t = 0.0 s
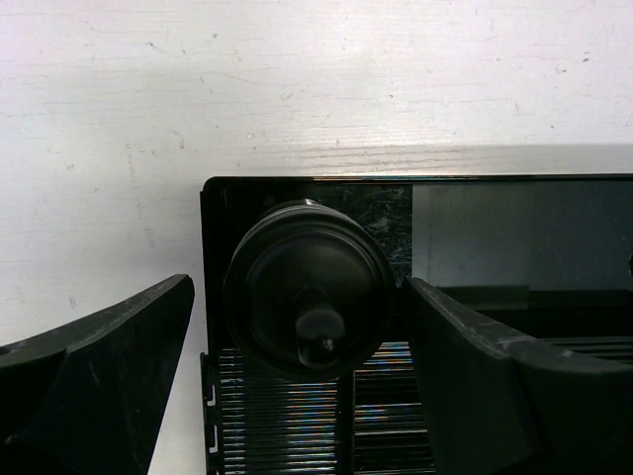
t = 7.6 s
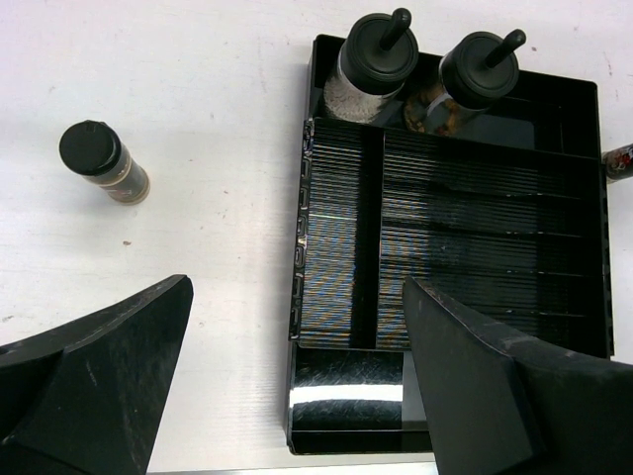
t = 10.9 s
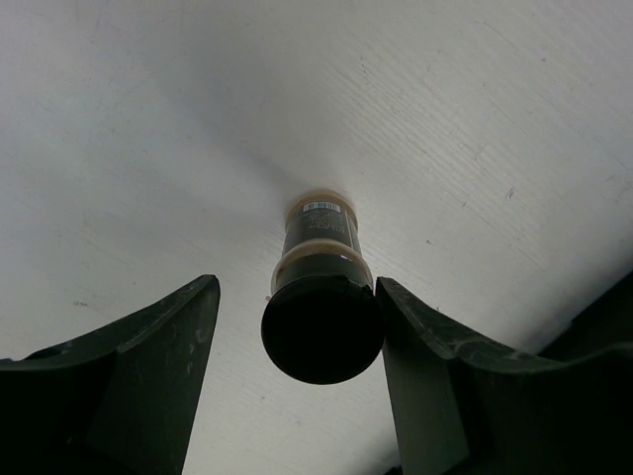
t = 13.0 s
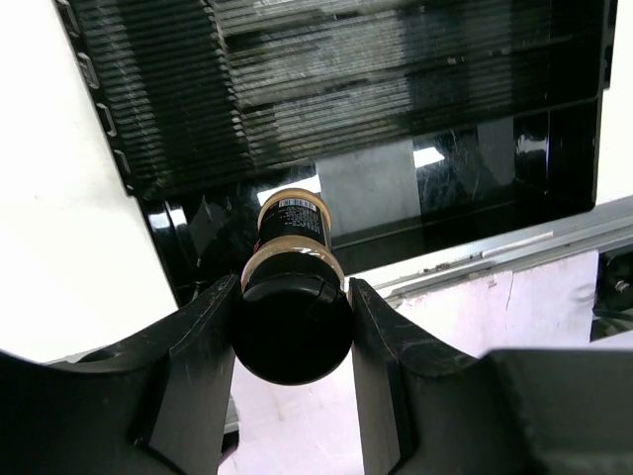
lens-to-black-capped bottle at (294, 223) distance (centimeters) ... 17.6
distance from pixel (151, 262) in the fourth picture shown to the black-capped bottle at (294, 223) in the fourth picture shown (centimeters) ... 18.1
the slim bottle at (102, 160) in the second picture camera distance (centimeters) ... 27.3
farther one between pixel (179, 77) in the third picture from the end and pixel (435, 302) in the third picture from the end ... pixel (179, 77) in the third picture from the end
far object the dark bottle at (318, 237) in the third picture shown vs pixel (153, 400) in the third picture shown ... dark bottle at (318, 237) in the third picture shown
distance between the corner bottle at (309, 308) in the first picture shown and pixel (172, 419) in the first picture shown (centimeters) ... 19.1
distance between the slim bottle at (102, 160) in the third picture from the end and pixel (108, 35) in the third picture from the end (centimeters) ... 20.2
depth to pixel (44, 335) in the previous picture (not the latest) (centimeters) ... 25.1
